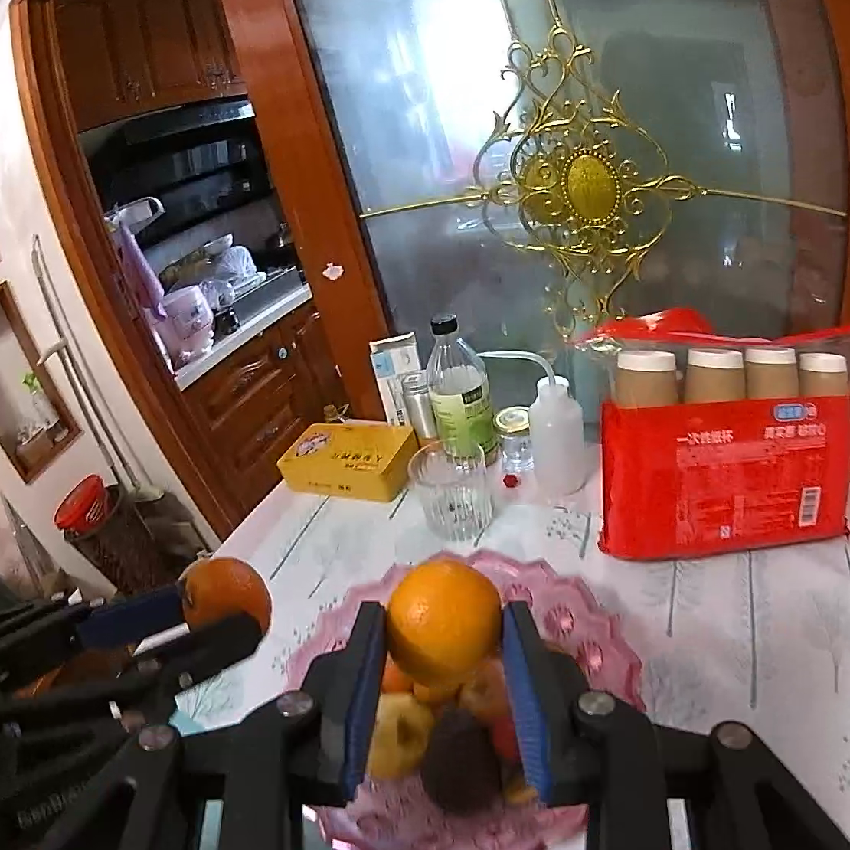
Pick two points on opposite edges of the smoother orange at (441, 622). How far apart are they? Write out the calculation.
Actual span ≈ 3.2 cm
Edge pixels: (399, 665), (487, 577)
Apparent span = sqrt((487 - 399)^2 + (665 - 577)^2) = 124 px
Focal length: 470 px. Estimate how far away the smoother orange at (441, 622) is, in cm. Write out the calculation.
Depth = focal length * actual span / apparent span = 470 * 3.2 / 124 = 12.1 cm
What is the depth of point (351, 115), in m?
0.442
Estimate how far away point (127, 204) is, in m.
0.912
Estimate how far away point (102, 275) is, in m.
0.832
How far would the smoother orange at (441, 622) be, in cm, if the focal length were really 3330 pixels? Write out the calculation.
Depth = focal length * actual span / apparent span = 3330 * 3.2 / 124 = 85.9 cm
